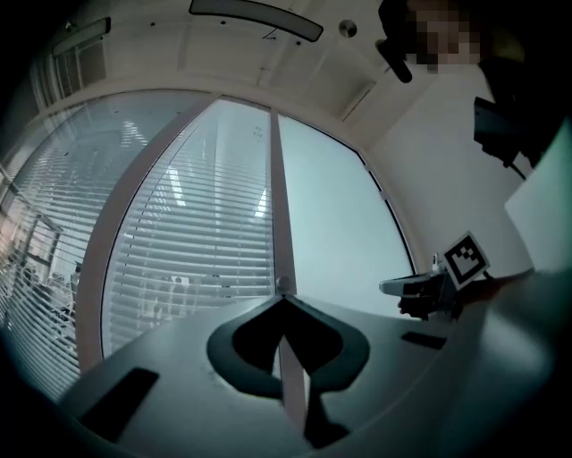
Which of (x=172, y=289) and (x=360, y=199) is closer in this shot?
(x=172, y=289)

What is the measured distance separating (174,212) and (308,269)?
39.0 cm

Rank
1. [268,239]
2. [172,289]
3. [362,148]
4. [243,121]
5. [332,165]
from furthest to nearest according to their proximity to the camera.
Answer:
[362,148], [332,165], [243,121], [268,239], [172,289]

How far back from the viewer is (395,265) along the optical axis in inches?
23.96

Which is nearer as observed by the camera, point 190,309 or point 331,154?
point 190,309

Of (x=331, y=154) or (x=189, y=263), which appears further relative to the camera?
(x=331, y=154)

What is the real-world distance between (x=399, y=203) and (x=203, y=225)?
1459mm

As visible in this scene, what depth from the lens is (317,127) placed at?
99.0 centimetres

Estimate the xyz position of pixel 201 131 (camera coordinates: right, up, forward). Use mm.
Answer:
(-356, 416, 438)

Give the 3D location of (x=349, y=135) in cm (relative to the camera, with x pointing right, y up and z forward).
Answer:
(78.6, 117.9, 139.8)

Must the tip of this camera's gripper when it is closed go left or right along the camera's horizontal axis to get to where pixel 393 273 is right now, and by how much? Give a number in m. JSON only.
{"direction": "right", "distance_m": 0.547}

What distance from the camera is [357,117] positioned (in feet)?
5.480

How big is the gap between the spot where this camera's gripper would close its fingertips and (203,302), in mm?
232

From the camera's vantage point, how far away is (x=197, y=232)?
285mm

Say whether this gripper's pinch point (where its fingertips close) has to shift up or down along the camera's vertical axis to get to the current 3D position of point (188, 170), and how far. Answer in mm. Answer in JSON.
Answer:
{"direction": "up", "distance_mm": 235}

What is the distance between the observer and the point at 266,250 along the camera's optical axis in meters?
0.336

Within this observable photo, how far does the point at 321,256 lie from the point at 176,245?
15.68 inches

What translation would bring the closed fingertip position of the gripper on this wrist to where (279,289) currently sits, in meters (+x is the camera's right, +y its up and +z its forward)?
(-0.024, -0.085, 0.186)

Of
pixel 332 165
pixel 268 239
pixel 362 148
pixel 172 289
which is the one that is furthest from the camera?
pixel 362 148

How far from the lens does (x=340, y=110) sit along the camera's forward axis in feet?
6.095

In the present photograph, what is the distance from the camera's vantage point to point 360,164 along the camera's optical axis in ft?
3.535

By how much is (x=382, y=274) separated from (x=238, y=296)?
23.98 inches

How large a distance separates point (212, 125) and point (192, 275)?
635 mm

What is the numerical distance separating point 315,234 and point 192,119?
2.475ft

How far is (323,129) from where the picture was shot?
1024 millimetres

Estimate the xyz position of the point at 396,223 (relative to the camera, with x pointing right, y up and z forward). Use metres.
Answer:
(0.817, 0.048, 0.838)

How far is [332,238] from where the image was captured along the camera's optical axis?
48.0 centimetres
